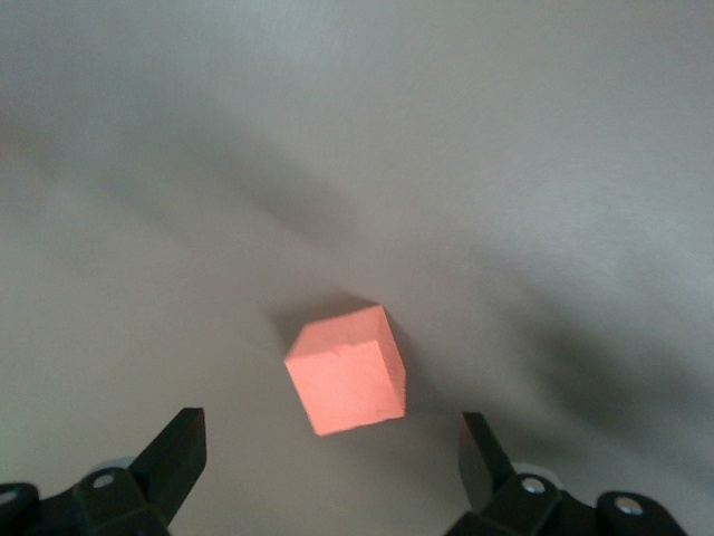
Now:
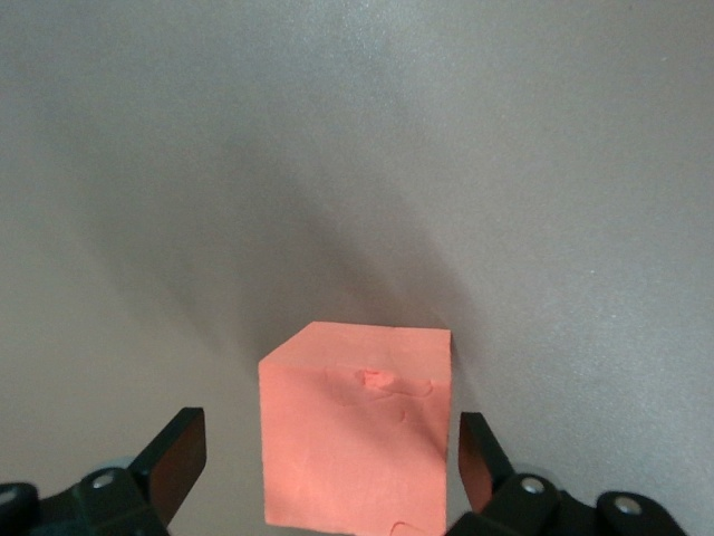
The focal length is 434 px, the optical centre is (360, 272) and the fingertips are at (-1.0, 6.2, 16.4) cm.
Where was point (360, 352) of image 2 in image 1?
[333, 337]
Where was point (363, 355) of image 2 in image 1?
[335, 339]
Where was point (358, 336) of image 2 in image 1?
[331, 327]
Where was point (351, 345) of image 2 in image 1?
[328, 334]
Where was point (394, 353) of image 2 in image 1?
[351, 332]
